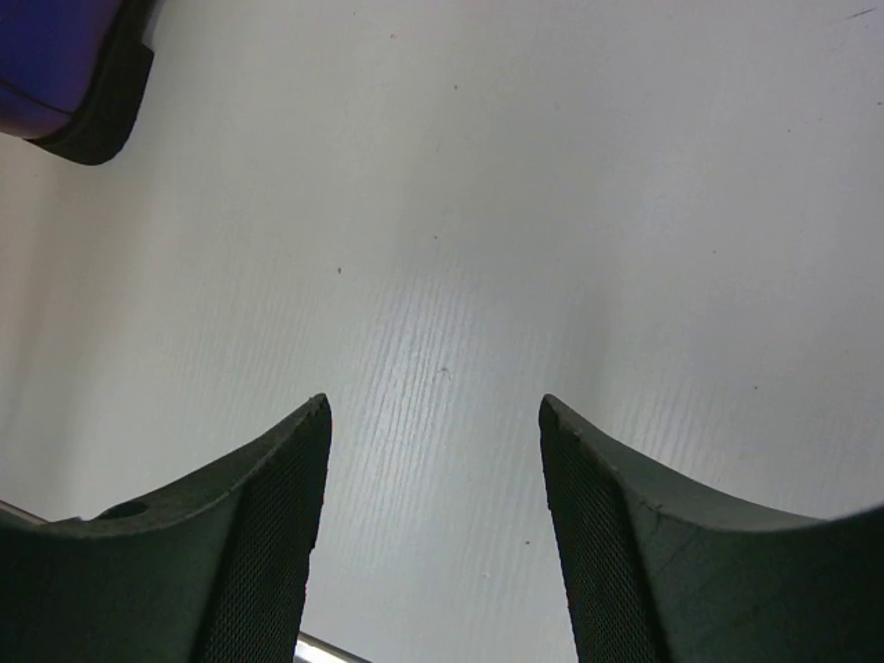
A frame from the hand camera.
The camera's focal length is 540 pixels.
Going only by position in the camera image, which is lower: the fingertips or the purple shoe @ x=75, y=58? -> In the camera image, the fingertips appear lower than the purple shoe @ x=75, y=58.
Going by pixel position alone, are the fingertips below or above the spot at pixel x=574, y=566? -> The fingertips appear above the spot at pixel x=574, y=566 in the image.
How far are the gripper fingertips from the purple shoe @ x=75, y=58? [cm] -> 31.7 centimetres away.
